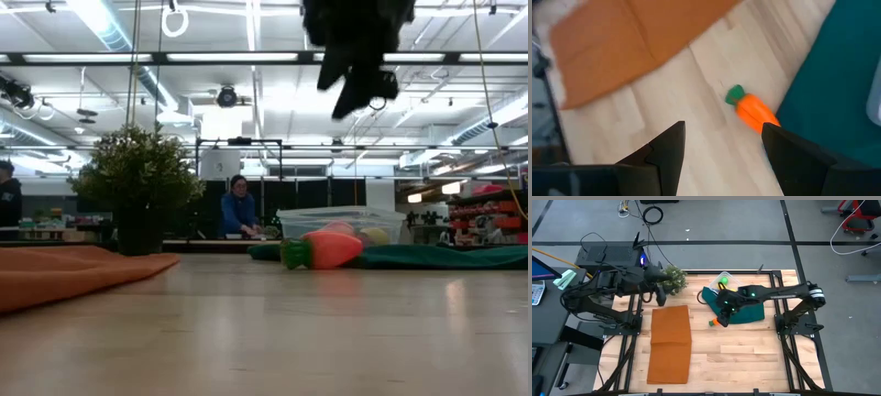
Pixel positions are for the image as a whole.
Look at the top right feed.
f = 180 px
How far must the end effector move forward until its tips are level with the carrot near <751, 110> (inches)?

4.7

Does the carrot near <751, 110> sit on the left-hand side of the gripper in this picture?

No.

